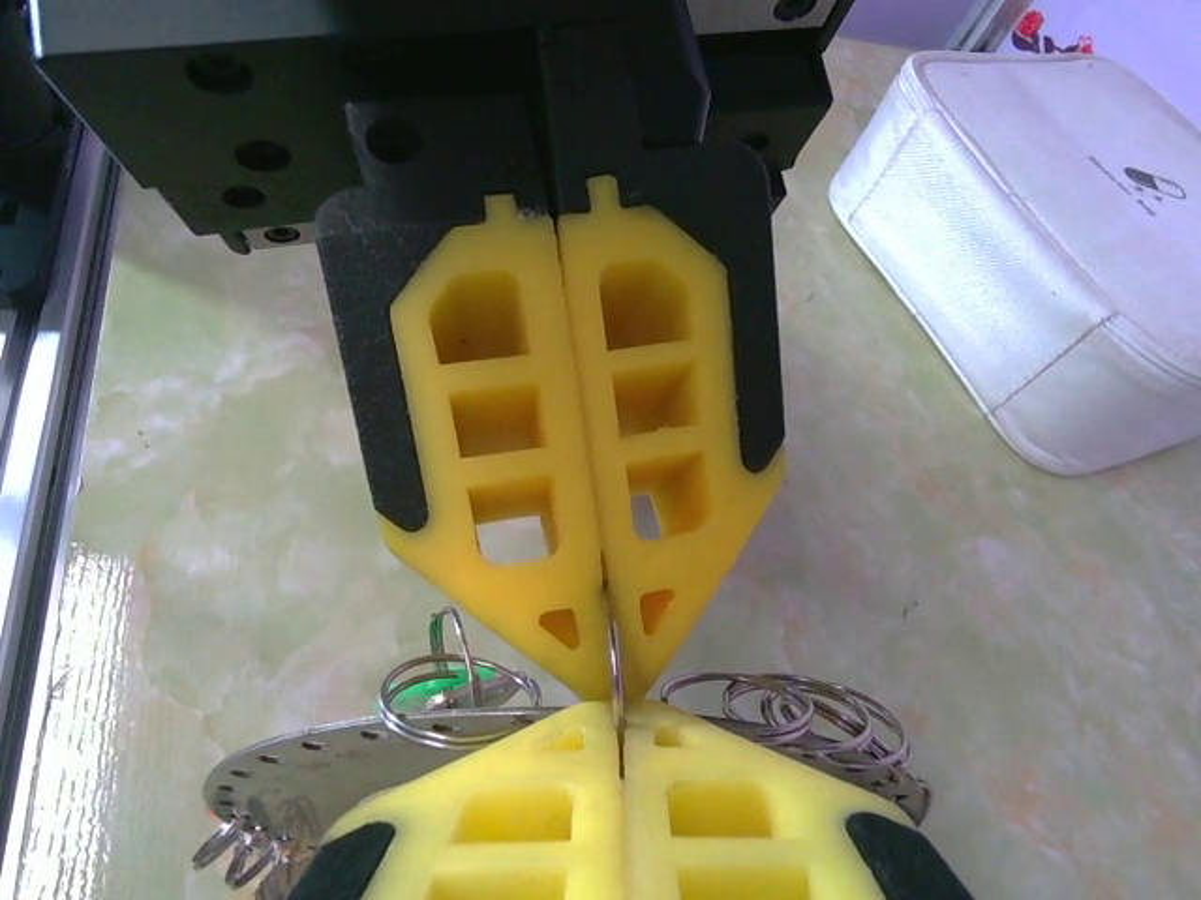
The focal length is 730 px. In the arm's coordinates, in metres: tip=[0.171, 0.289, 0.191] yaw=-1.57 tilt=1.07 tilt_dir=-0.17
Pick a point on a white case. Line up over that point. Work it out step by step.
White case: pixel (1019, 195)
Going straight down, the gripper lands at: (464, 872)
Error right in the image: about 0.251 m
Error up in the image: about 0.303 m
Image right, in the arm's axes = (cos(yaw), sin(yaw)) = (cos(-1.57), sin(-1.57)) = (0.001, -1.000)
Image up, in the arm's axes = (-sin(yaw), cos(yaw)) = (1.000, 0.001)
Move = error right * image right + error up * image up = 0.251 * (0.001, -1.000) + 0.303 * (1.000, 0.001) = (0.303, -0.251) m
New position = tip + move = (0.171, 0.289) + (0.303, -0.251) = (0.474, 0.038) m
Length of the move = sqrt(0.303^2 + (-0.251)^2) = 0.393 m
Lined up before the move (within 0.02 m)? 0.393 >= 0.02, so no
